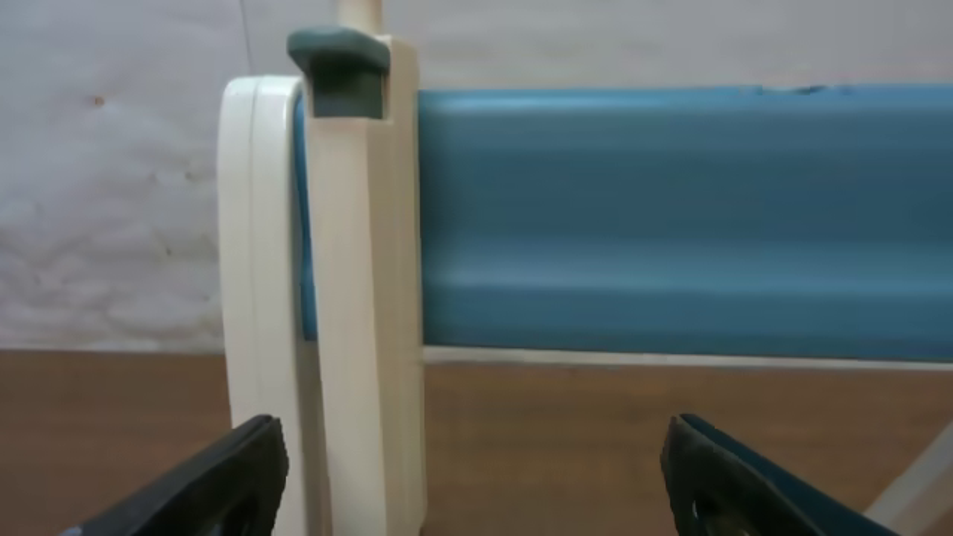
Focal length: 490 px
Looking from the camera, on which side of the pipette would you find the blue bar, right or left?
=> Right.
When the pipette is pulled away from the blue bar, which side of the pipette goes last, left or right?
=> Right.
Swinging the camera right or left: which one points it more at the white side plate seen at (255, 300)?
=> Left.
